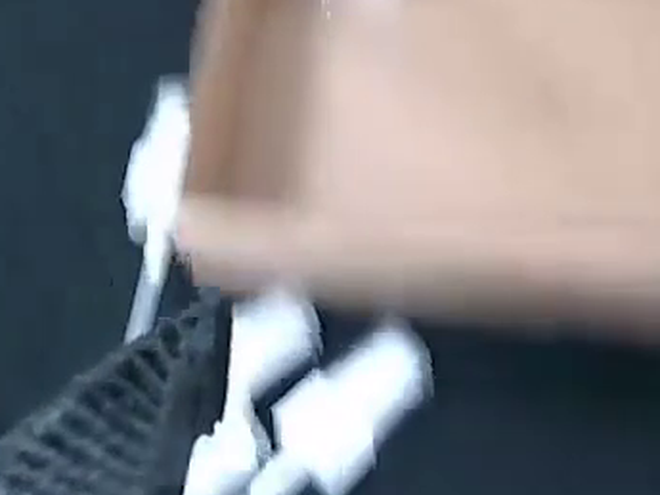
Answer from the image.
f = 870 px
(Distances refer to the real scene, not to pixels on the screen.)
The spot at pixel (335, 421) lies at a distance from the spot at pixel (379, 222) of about 5.7 centimeters.
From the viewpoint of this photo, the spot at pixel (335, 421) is 23.6 centimeters away.
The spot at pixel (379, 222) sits 25.2 centimeters from the camera.
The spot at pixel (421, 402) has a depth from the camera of 24.0 centimeters.
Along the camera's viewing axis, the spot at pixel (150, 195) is 25.6 centimeters out.
